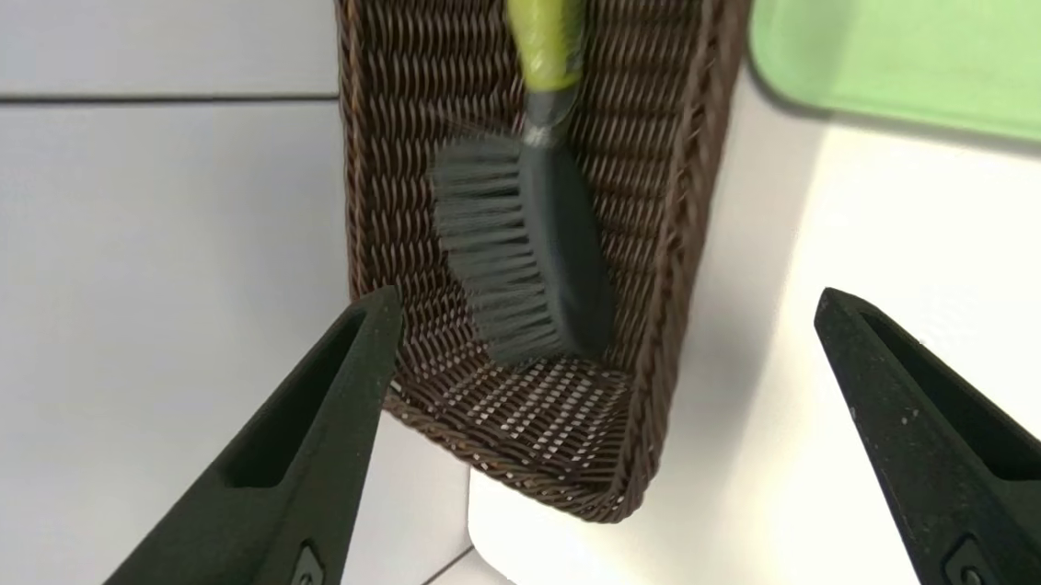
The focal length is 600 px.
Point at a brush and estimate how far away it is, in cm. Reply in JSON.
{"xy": [529, 258], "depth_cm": 29.6}
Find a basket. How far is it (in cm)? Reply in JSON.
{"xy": [548, 433], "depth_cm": 33.2}
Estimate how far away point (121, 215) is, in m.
0.249
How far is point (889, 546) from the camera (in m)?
0.306
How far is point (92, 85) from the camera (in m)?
0.226
